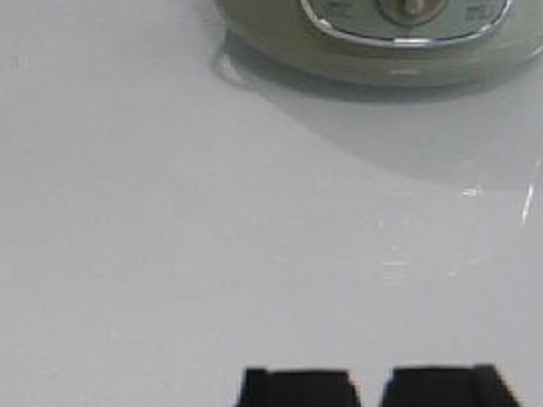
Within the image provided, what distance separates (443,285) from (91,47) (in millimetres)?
315

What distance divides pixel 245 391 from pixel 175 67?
0.544 metres

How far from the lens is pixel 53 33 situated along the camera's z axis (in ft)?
2.223

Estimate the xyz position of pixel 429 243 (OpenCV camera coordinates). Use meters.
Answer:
(0.080, 0.020, 0.492)

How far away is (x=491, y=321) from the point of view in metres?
0.445

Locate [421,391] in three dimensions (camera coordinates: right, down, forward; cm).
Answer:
(1.7, 2.1, 11.2)

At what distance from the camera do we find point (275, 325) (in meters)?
0.448

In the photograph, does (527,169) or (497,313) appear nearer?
(497,313)

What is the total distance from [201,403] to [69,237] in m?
0.131

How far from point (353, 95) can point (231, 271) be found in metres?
0.184

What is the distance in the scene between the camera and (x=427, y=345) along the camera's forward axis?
433mm

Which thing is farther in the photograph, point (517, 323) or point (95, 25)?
point (95, 25)

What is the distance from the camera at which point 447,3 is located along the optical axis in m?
0.542

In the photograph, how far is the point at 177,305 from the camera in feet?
1.515

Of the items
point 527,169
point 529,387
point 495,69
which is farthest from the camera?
point 495,69

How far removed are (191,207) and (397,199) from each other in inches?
4.29

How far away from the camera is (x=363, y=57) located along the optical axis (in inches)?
22.47

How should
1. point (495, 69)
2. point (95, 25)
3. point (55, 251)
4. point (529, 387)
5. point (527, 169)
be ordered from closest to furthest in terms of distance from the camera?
point (529, 387), point (55, 251), point (527, 169), point (495, 69), point (95, 25)

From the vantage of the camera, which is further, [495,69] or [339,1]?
[495,69]

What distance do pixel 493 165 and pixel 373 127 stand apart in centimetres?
7.7

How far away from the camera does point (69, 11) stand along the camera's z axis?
0.705 metres

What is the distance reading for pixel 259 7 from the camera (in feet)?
1.938

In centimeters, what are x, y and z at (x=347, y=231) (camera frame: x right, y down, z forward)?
(3.9, 1.4, 50.1)
